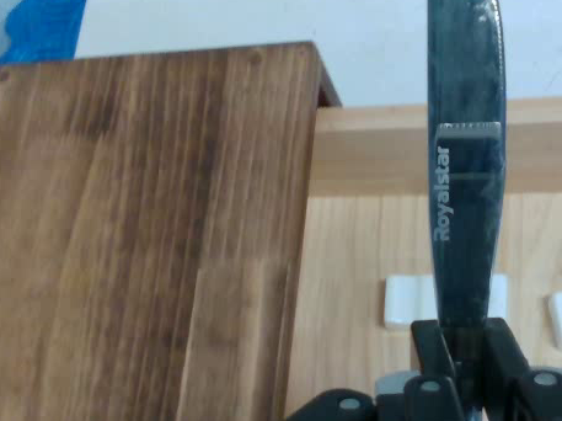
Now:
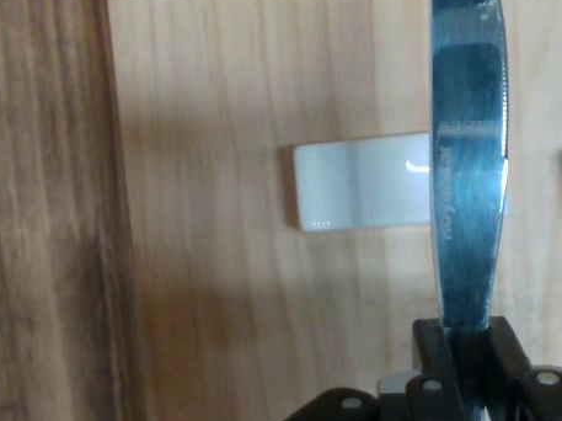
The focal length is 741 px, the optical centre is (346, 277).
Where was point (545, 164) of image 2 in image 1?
[534, 303]
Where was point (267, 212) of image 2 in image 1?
[366, 316]
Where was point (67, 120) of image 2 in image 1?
[284, 218]
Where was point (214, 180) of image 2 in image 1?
[339, 295]
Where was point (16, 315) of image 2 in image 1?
[243, 299]
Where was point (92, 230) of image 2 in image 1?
[285, 265]
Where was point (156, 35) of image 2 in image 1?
[321, 217]
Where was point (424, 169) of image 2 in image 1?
hidden
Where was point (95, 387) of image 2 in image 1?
[271, 335]
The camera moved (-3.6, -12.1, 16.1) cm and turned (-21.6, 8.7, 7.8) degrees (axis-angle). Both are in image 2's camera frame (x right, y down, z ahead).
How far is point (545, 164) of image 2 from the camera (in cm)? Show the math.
Same point in image 1: (534, 303)
Lens distortion: small
Without the rotation = (534, 303) rotated by (21.6, -8.7, -7.8) degrees = (407, -3)
Disparity in y = -3 - 164 = -167 px
Pixels from centre = -3 - 277 = -280 px
Depth = (focal length · move down - pixels from centre · move ahead) / disparity = (741 · (-12.1) - (-280) · 16.1) / (-167) = (-8966.1 - (-4508)) / (-167) = -4458.1 / (-167) = 26.7 cm
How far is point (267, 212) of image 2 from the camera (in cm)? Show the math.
Same point in image 1: (366, 316)
Lens distortion: small
Without the rotation = (366, 316) rotated by (21.6, -8.7, -7.8) degrees = (235, 32)
Disparity in y = 32 - 212 = -180 px
Pixels from centre = 32 - 277 = -245 px
Depth = (focal length · move down - pixels from centre · move ahead) / disparity = (741 · (-12.1) - (-245) · 16.1) / (-180) = (-8966.1 - (-3944.5)) / (-180) = -5021.6 / (-180) = 27.9 cm
